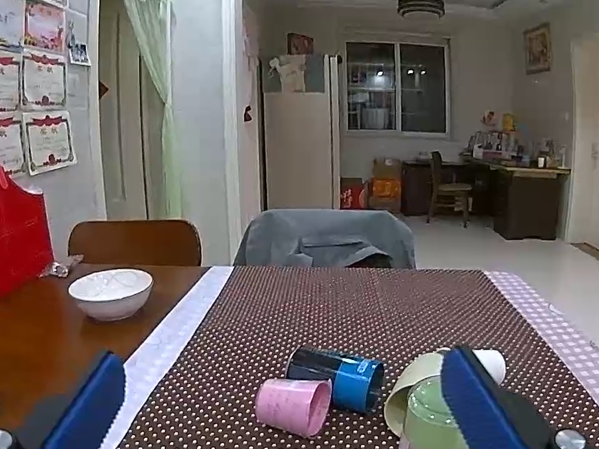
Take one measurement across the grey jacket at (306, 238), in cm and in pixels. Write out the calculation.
Physical span ≈ 50.7 cm
Endpoints: (243, 238), (414, 239)
Apparent span = sqrt((414 - 243)^2 + (239 - 238)^2) = 171 px
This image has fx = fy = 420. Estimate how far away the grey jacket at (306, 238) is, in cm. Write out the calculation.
Depth = focal length * physical span / apparent span = 420 * 50.7 / 171 = 124.5 cm
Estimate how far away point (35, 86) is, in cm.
122.8
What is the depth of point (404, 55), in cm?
491.4
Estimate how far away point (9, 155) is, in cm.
112.4
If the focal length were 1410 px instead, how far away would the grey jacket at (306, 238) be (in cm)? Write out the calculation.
Depth = focal length * physical span / apparent span = 1410 * 50.7 / 171 = 418.1 cm
